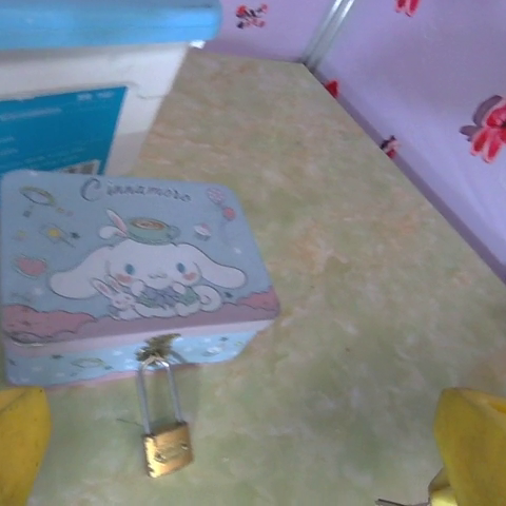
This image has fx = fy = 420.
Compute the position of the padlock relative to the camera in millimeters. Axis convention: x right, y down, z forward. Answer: (-44, 123, 260)
